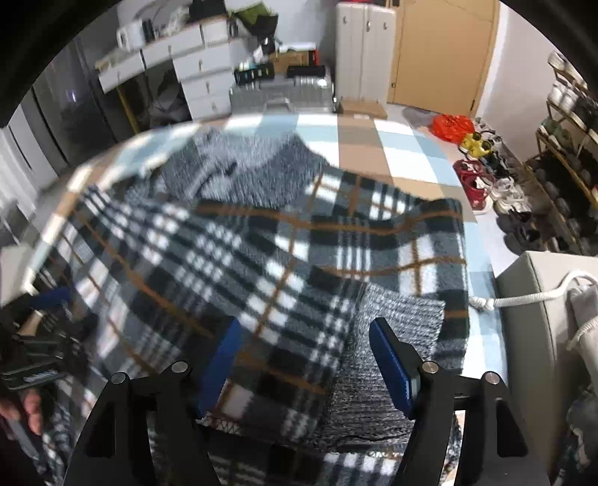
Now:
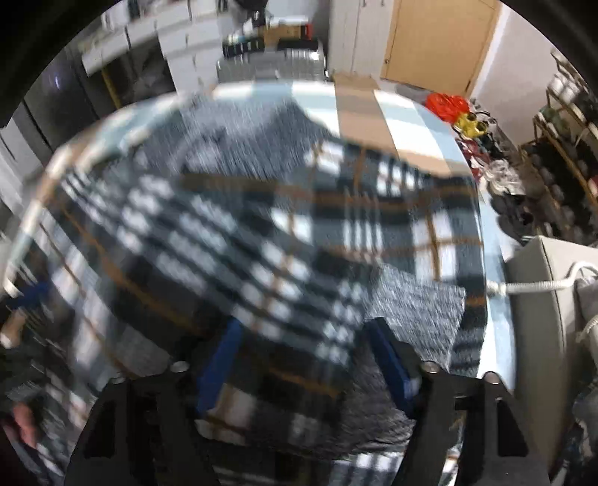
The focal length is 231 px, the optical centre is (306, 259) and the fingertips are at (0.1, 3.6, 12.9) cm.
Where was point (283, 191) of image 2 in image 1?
[284, 218]
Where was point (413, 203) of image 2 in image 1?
[400, 227]
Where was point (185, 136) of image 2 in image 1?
[201, 169]
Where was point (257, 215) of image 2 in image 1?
[262, 237]
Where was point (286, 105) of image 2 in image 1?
[290, 139]
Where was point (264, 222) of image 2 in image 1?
[268, 243]
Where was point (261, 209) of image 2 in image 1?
[265, 232]
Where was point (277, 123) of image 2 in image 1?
[282, 156]
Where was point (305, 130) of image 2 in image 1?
[306, 162]
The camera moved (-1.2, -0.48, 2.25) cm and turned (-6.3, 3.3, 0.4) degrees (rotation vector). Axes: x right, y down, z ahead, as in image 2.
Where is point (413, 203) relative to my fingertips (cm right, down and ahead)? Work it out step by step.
In image 1: (400, 227)
Lens distortion: too large to triangulate
Estimated depth ≈ 15.3 cm
Right of the camera ≈ 7.8 cm
Down from the camera ≈ -4.1 cm
Offset = (right, down, depth) - fingertips = (7.8, -4.1, 15.3) - (0.1, 3.6, 12.9) = (7.7, -7.7, 2.4) cm
Between the fingers? no
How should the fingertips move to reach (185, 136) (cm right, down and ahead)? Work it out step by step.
In image 1: (201, 169)
Lens distortion: too large to triangulate
Estimated depth ≈ 16.9 cm
Right of the camera ≈ -11.2 cm
Down from the camera ≈ -11.3 cm
Offset = (right, down, depth) - fingertips = (-11.2, -11.3, 16.9) - (0.1, 3.6, 12.9) = (-11.3, -14.9, 4.0) cm
Between the fingers? no
